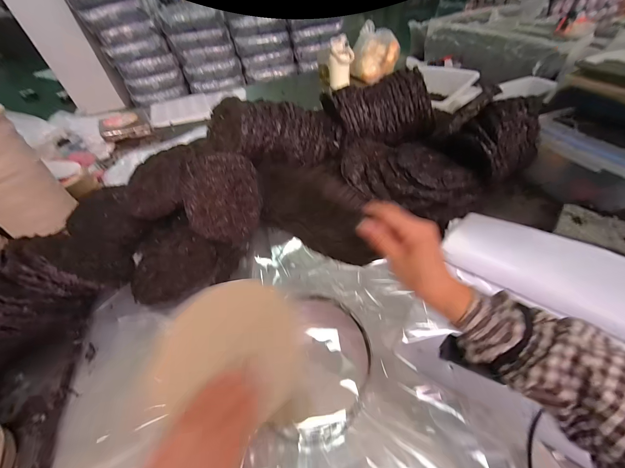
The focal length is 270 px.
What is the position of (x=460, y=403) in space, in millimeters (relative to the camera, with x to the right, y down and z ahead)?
(227, 259, 417)

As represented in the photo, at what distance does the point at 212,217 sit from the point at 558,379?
647 millimetres

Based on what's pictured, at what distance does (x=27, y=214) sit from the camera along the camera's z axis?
2.138 ft

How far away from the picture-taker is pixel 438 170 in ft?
2.170

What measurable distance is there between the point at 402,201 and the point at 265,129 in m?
0.404

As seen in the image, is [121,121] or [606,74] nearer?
[606,74]

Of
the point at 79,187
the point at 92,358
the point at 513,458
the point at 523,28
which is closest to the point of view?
the point at 513,458

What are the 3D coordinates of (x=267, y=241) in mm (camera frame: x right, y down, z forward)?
(-105, 18, 636)

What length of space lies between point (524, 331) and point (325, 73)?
1.562 meters

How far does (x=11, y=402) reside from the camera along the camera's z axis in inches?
18.87

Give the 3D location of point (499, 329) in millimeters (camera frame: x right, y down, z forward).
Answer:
(183, 94, 267)

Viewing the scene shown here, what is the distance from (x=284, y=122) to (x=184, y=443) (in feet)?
2.314

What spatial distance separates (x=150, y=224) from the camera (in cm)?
77.4

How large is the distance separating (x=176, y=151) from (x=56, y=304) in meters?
0.444

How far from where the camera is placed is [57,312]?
0.507m

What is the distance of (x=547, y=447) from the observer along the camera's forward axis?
1.213 ft

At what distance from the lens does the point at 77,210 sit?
71.3 centimetres

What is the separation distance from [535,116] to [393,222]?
0.636 metres

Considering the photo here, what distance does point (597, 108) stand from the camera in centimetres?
67.0

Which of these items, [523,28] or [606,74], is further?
[523,28]

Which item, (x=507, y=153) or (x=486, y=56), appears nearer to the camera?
(x=507, y=153)

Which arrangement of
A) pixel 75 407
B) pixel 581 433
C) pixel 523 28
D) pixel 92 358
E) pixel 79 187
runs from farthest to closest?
pixel 523 28
pixel 79 187
pixel 92 358
pixel 75 407
pixel 581 433

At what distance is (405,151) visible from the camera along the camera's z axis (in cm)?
70.2
